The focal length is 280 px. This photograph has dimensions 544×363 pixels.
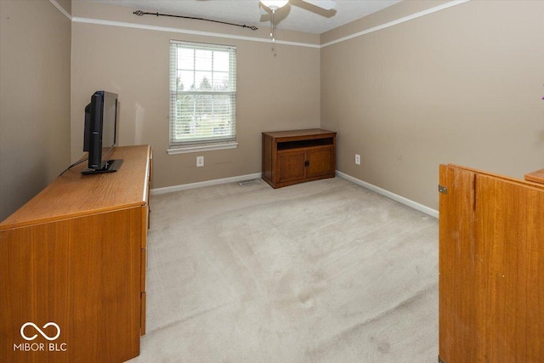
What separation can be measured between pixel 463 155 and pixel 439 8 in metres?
1.39

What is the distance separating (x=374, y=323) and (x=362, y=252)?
76 centimetres

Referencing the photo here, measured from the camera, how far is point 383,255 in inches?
85.1

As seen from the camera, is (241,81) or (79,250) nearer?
(79,250)

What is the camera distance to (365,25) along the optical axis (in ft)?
11.4

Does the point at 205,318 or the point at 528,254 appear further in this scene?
the point at 205,318

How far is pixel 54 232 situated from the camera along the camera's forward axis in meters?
1.09

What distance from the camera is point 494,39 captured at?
225 centimetres

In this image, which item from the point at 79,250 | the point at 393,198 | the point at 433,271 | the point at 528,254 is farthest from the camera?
the point at 393,198

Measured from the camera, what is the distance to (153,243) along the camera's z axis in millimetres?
2361

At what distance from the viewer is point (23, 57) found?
1897 millimetres

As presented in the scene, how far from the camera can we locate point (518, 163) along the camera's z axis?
2.22 metres

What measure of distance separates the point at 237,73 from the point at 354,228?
2.53m

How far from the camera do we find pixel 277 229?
8.63ft

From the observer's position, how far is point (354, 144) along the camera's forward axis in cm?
392

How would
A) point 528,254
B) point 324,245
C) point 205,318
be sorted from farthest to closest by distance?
point 324,245
point 205,318
point 528,254

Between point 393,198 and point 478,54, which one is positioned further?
point 393,198

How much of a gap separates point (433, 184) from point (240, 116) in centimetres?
251

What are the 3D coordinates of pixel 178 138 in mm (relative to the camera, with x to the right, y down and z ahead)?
(-1191, -555, 3613)

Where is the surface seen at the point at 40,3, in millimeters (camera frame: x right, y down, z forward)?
(-1760, -1350, 2146)

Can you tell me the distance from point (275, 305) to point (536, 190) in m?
1.31

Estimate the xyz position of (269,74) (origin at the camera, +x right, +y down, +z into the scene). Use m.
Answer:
(-0.03, -1.53, 4.03)

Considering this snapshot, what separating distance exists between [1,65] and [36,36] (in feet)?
2.00
